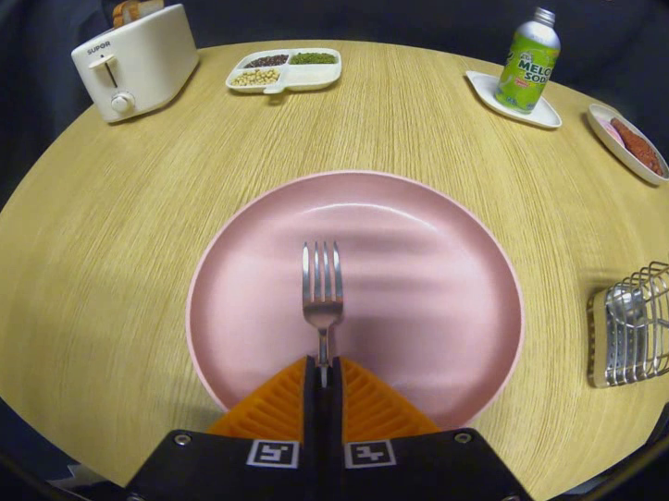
Which is the more faraway one, the green bottle located at <530, 62> or the silver metal fork located at <324, 287>? Tell me briefly. The green bottle, by depth.
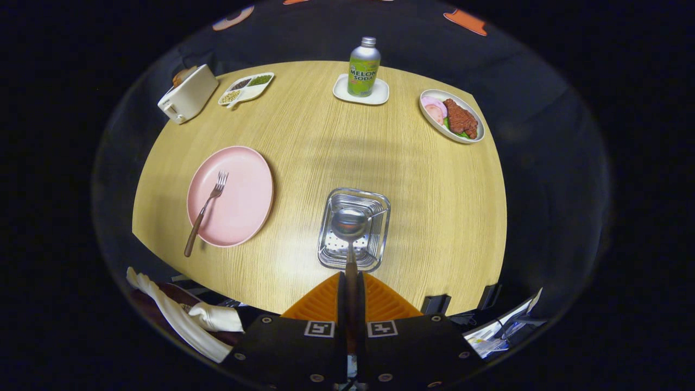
Which is the more faraway one, the pink plate located at <245, 201> or the divided snack tray located at <246, 88>? Tell me briefly. The divided snack tray, by depth.
